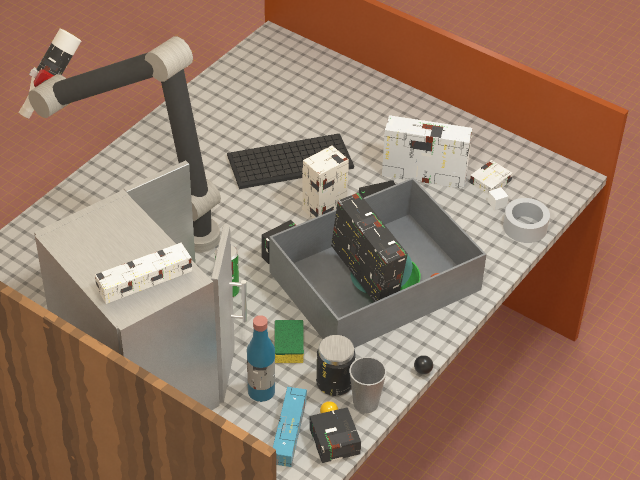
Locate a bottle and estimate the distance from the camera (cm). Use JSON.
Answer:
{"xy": [54, 61], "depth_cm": 347.8}

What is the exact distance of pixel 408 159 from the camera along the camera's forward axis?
11.666 ft

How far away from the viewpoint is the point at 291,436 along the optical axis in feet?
9.790

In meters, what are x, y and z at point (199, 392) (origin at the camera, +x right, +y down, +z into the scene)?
(-0.254, 0.322, 3.006)

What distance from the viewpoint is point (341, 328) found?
3.132 meters

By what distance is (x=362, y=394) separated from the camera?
3.023 m

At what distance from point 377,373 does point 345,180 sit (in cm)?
58.6

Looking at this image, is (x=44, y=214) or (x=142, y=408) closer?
(x=142, y=408)

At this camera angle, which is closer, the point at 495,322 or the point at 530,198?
the point at 530,198

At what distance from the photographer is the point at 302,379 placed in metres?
3.142

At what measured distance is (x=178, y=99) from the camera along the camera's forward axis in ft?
10.318

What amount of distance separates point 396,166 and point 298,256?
386 millimetres

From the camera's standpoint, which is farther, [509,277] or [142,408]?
[509,277]

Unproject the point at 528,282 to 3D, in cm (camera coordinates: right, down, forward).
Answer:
(59.2, 12.1, 404.6)

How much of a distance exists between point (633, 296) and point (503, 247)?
913 mm

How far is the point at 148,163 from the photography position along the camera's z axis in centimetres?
363.2

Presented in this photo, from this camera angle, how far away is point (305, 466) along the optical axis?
2.977 meters

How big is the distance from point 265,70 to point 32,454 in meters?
1.282

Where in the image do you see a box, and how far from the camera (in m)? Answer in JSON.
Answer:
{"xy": [335, 435], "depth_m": 2.978}
